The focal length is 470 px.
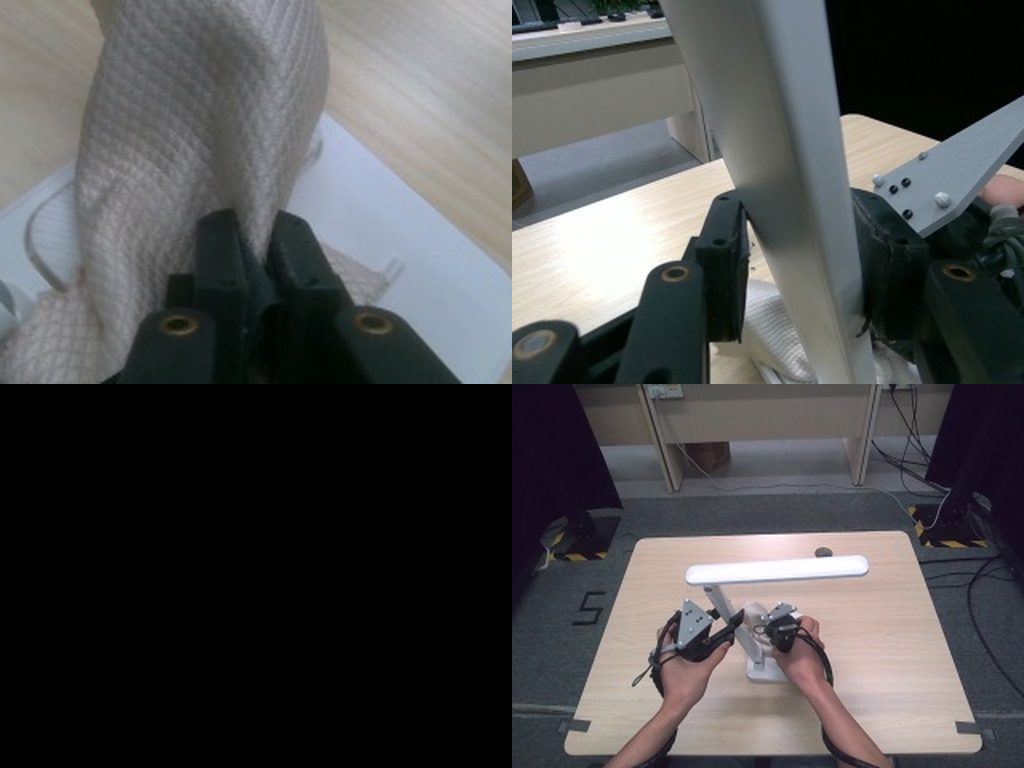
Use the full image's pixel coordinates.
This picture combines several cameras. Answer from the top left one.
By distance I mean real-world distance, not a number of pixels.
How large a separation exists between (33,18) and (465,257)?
6.87 inches

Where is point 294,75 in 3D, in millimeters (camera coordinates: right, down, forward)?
(7, -23, 95)

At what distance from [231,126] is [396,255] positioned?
87 mm

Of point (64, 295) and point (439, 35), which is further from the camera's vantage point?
point (439, 35)

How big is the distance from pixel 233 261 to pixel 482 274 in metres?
0.115

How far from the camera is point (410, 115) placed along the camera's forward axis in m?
0.191

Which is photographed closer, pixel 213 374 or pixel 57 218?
pixel 213 374

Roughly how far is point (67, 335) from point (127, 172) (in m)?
0.036

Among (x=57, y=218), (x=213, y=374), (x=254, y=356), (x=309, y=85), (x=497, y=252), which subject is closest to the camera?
(x=213, y=374)

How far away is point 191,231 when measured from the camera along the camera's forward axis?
3.88 inches

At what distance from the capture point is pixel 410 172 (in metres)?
0.177

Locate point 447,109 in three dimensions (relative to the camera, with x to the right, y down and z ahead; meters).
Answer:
(0.075, -0.032, 0.197)

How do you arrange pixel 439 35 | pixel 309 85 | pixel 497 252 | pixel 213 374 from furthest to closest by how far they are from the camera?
1. pixel 439 35
2. pixel 497 252
3. pixel 309 85
4. pixel 213 374

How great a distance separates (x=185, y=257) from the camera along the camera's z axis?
0.097 metres

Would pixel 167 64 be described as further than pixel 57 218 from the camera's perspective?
No

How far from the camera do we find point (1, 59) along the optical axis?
0.157 metres

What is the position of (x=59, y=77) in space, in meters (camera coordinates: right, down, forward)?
(-0.068, -0.040, 0.160)

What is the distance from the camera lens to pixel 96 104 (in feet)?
0.319

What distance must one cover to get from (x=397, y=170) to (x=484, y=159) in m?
0.038

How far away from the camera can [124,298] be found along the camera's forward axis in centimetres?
9.3

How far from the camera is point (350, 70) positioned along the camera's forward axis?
19.5 cm

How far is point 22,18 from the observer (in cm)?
16.8

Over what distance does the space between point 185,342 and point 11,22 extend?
0.154 m
